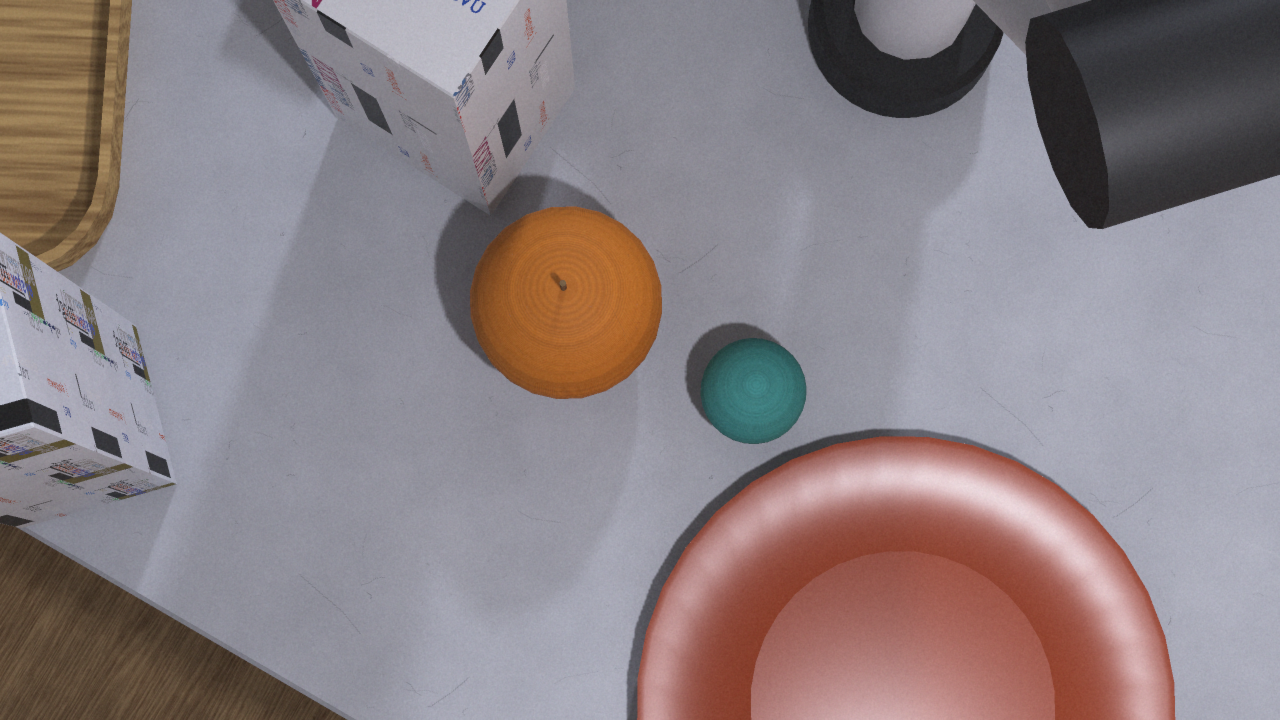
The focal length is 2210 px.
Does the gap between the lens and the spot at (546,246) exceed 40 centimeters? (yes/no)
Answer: Yes.
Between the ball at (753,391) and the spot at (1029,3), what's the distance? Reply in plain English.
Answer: I get 26.5 centimeters.
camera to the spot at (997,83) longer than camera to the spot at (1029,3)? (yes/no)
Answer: Yes.
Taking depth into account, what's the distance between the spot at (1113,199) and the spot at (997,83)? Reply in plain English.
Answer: Around 36.3 centimeters.
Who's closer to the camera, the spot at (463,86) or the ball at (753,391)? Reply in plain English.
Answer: The spot at (463,86) is the nearer one.
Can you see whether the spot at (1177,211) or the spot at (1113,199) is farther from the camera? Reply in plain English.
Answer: I think the spot at (1177,211).
